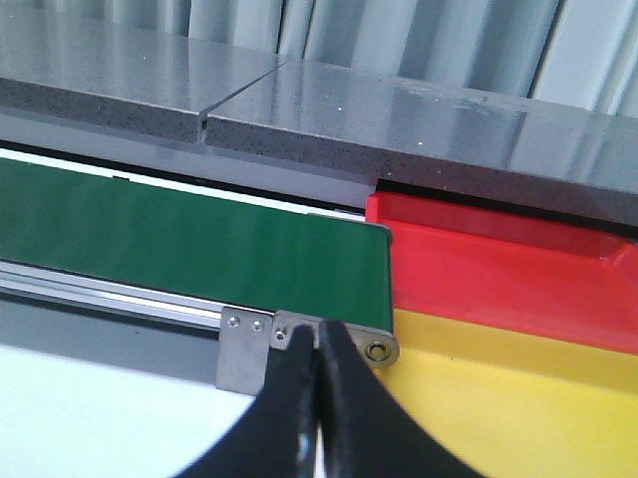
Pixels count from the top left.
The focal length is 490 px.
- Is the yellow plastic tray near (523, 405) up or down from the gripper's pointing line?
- down
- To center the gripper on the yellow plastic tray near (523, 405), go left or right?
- right
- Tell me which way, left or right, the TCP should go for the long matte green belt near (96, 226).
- left
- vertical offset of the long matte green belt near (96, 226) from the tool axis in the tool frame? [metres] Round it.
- 0.06 m down
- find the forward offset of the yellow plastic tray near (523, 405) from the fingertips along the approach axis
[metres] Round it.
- ~0.20 m
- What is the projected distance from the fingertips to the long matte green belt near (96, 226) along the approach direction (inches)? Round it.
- ~10 in
